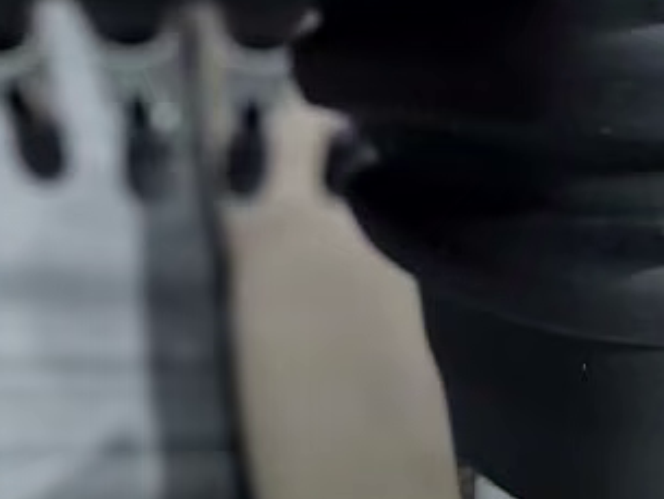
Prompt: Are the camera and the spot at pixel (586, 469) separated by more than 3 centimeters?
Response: Yes.

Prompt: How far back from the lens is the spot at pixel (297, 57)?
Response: Around 7.2 centimeters.

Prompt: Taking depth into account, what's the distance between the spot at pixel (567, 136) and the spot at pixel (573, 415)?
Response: Around 3.2 centimeters.

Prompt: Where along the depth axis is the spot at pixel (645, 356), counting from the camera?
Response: Around 6.9 centimeters.

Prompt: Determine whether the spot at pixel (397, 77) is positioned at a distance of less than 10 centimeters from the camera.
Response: Yes.

